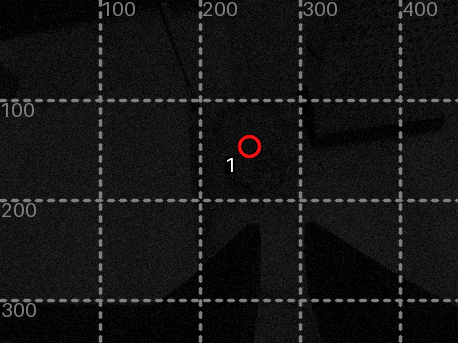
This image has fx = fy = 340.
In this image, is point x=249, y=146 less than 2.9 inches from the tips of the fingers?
no
